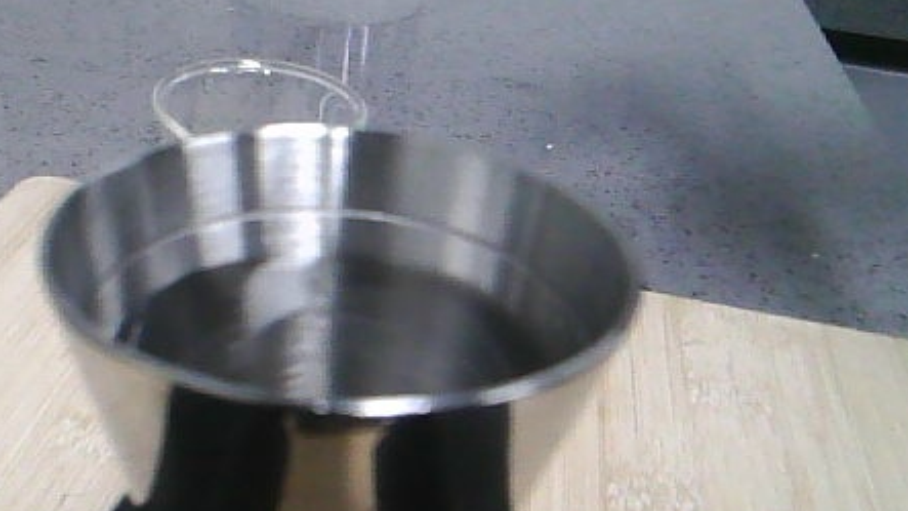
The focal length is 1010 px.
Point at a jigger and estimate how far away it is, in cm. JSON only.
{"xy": [341, 331], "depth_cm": 10.7}
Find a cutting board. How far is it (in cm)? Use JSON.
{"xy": [759, 489], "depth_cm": 22.5}
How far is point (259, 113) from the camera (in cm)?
40.9
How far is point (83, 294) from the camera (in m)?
0.09
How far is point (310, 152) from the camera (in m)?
0.10
